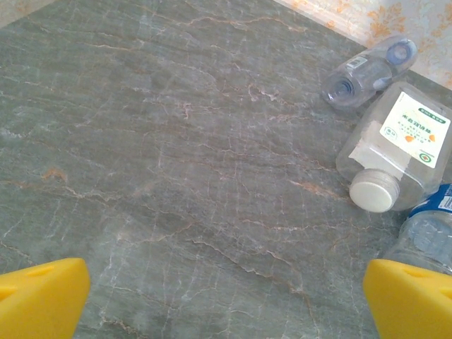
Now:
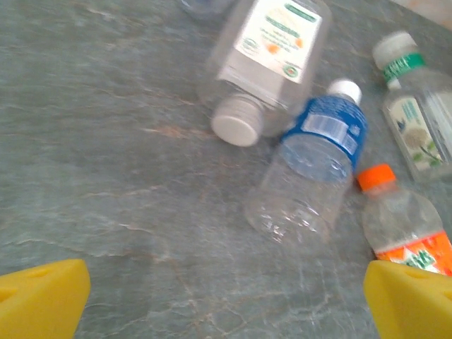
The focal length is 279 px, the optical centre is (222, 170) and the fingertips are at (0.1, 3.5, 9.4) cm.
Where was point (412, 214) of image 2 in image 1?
out of view
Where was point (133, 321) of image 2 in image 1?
out of view
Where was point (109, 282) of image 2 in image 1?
[253, 296]
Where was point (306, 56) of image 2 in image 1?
[439, 148]
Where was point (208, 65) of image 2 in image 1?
[349, 142]
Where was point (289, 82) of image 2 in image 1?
[424, 166]
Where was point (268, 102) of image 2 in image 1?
[405, 178]
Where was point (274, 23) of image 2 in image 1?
[409, 120]
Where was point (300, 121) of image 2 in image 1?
[433, 200]
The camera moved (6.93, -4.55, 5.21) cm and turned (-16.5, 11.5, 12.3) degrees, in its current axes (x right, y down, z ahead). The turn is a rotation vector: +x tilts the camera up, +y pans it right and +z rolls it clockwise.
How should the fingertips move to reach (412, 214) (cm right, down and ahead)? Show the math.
Match in image 1: out of view, so can't triangulate
Depth ≈ 23.1 cm
Right of the camera ≈ 15.9 cm
Down from the camera ≈ 3.7 cm
Offset = (right, down, depth) − fingertips = (15.9, 3.7, 23.1) − (0.1, 3.5, 9.4) = (15.8, 0.2, 13.7) cm
Between the fingers? no
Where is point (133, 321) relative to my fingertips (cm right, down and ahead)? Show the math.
Match in image 1: out of view, so can't triangulate
Depth ≈ 18.5 cm
Right of the camera ≈ -6.0 cm
Down from the camera ≈ 10.2 cm
Offset = (right, down, depth) − fingertips = (-6.0, 10.2, 18.5) − (0.1, 3.5, 9.4) = (-6.1, 6.7, 9.1) cm
Between the fingers? no
